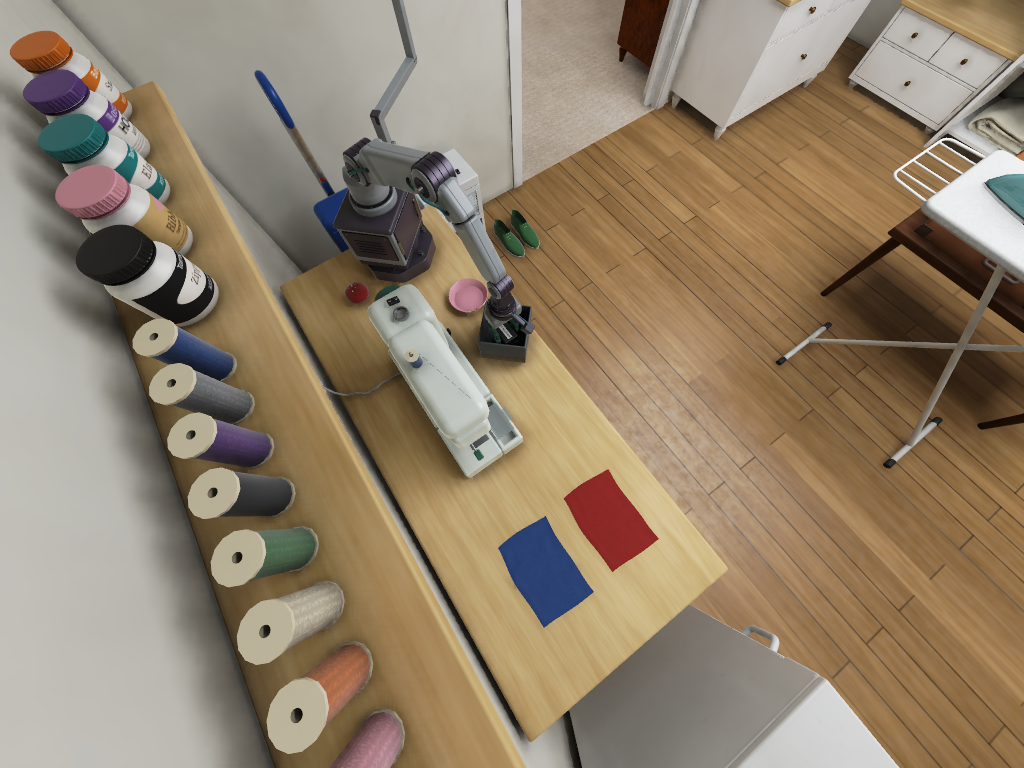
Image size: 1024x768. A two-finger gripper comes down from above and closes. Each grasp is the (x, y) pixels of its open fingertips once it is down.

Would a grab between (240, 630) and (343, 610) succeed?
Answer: Yes

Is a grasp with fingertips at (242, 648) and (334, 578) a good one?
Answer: Yes

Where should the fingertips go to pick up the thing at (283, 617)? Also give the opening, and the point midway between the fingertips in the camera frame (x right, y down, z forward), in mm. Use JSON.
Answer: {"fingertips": [[292, 576], [292, 664]], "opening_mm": 59, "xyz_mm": [-166, 178, 272]}

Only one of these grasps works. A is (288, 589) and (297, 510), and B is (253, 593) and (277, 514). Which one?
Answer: B

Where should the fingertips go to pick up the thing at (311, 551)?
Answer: [[262, 593], [268, 515]]

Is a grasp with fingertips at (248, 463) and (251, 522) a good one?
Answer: Yes

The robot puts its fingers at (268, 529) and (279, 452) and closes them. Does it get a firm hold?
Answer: No

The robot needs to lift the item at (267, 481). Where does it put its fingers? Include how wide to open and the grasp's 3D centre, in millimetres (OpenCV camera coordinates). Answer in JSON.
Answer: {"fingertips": [[231, 531], [252, 459]], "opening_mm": 58, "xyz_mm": [-229, 94, 305]}

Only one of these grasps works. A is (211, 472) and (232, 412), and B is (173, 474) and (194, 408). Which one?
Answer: A

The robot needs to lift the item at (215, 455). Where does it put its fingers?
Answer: [[204, 474], [235, 410]]

